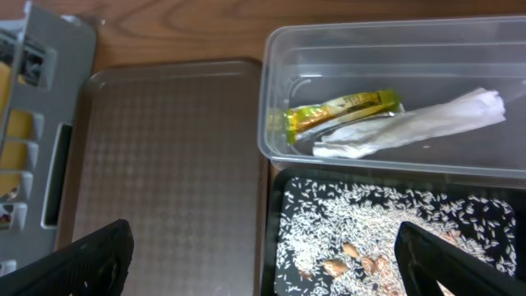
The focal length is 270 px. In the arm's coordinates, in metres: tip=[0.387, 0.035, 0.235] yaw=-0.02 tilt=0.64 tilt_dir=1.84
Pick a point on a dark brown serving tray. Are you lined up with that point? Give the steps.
Dark brown serving tray: pixel (167, 172)
Going straight down, the gripper lands at: (301, 210)
Gap right in the picture ≈ -0.183 m
Gap up in the picture ≈ 0.048 m
Picture right, in the arm's axes = (cos(yaw), sin(yaw)) = (cos(-0.02), sin(-0.02)) = (1.000, -0.020)
Picture up, in the arm's axes = (-sin(yaw), cos(yaw)) = (0.020, 1.000)
Move = gap right * picture right + gap up * picture up = -0.183 * (1.000, -0.020) + 0.048 * (0.020, 1.000) = (-0.182, 0.052) m
New position = tip + move = (0.387, 0.035) + (-0.182, 0.052) = (0.205, 0.087) m
Distance to move = sqrt((-0.182)^2 + 0.052^2) = 0.189 m
Lined up (within 0.02 m)? 0.189 >= 0.02, so no
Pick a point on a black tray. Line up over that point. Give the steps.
Black tray: pixel (510, 196)
Going straight down, the gripper lands at: (301, 210)
Gap right in the picture ≈ 0.221 m
Gap up in the picture ≈ 0.018 m
Picture right, in the arm's axes = (cos(yaw), sin(yaw)) = (cos(-0.02), sin(-0.02)) = (1.000, -0.020)
Picture up, in the arm's axes = (-sin(yaw), cos(yaw)) = (0.020, 1.000)
Move = gap right * picture right + gap up * picture up = 0.221 * (1.000, -0.020) + 0.018 * (0.020, 1.000) = (0.221, 0.014) m
New position = tip + move = (0.387, 0.035) + (0.221, 0.014) = (0.608, 0.049) m
Distance to move = sqrt(0.221^2 + 0.014^2) = 0.221 m
Lined up to begin with (within 0.02 m)? 0.221 >= 0.02, so no
